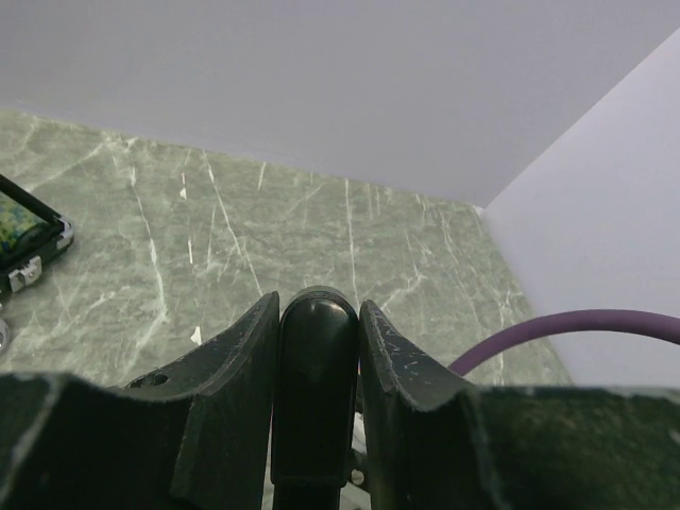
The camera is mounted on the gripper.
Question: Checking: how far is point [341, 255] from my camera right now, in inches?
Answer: Approximately 23.2 inches

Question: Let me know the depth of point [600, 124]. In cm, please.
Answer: Approximately 71.1 centimeters

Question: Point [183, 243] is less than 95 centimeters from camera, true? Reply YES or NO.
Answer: YES

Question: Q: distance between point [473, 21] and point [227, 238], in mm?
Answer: Approximately 419 millimeters

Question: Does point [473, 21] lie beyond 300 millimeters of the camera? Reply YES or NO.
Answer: YES

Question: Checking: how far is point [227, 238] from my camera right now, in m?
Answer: Approximately 0.509 meters

